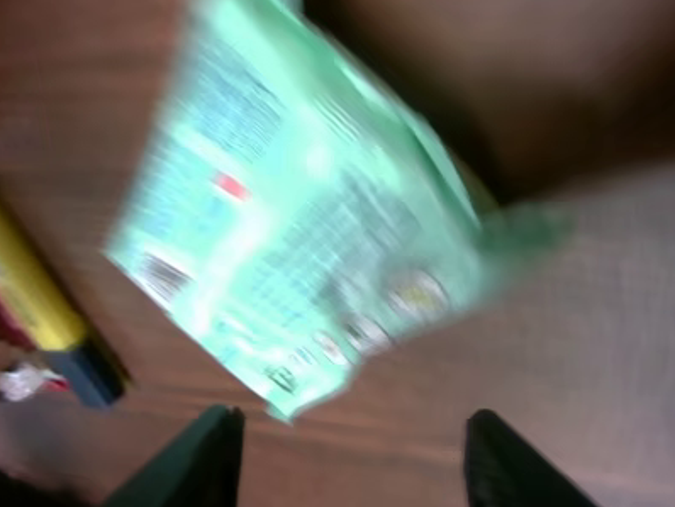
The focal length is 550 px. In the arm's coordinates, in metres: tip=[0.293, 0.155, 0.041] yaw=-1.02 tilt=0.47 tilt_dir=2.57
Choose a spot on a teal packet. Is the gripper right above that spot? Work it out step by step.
Teal packet: pixel (314, 238)
Spot straight below the gripper: (411, 331)
Offset right in the picture ≈ -0.022 m
Offset up in the picture ≈ 0.018 m
Picture right, in the arm's axes = (cos(yaw), sin(yaw)) = (cos(-1.02), sin(-1.02)) = (0.523, -0.852)
Picture up, in the arm's axes = (-sin(yaw), cos(yaw)) = (0.852, 0.523)
Move = offset right × picture right + offset up × picture up = -0.022 × (0.523, -0.852) + 0.018 × (0.852, 0.523) = (0.004, 0.028) m
Goal = tip + move = (0.293, 0.155) + (0.004, 0.028) = (0.297, 0.183) m
Distance to move = √(0.004² + 0.028²) = 0.028 m
Lined up (within 0.02 m)? 0.028 ≥ 0.02, so no
